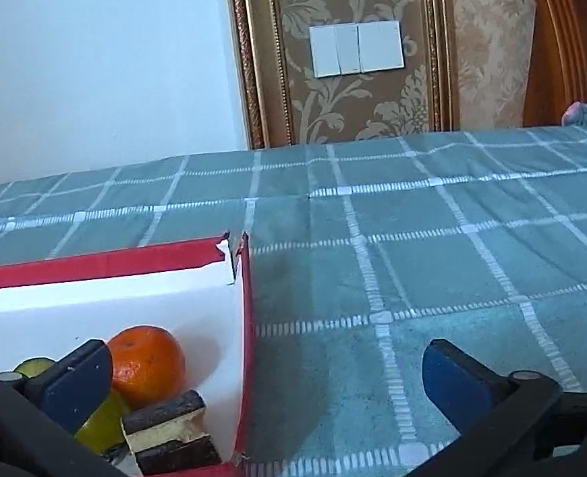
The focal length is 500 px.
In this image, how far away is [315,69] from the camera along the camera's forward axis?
32.29 inches

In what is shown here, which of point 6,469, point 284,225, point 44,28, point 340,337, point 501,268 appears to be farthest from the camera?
point 44,28

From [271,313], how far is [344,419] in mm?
100

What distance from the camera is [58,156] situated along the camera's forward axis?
2.705 feet

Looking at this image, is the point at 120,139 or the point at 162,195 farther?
the point at 120,139

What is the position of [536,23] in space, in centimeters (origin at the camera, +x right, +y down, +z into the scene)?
(51.5, -44.3, 90.0)

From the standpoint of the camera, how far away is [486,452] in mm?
66

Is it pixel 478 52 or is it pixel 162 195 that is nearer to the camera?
pixel 162 195

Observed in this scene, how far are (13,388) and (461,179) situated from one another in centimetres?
45.3

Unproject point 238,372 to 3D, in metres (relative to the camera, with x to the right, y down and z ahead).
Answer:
(-0.028, 0.069, 0.254)

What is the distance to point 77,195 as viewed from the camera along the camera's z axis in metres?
0.55

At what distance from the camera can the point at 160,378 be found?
0.737 feet

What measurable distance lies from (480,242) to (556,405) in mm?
292

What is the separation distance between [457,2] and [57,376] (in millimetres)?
1022

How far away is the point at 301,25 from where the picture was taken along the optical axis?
0.79 meters

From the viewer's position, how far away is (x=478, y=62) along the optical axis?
964mm

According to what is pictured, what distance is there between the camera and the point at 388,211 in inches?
16.64

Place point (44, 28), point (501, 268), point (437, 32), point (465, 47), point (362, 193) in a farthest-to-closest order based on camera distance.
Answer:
point (465, 47), point (437, 32), point (44, 28), point (362, 193), point (501, 268)

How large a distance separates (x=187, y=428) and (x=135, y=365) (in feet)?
0.17

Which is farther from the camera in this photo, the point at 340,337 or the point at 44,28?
the point at 44,28

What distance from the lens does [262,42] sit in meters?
0.77

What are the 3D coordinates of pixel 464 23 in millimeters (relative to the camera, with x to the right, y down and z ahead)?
(353, -434, 922)

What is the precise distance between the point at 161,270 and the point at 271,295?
75 mm
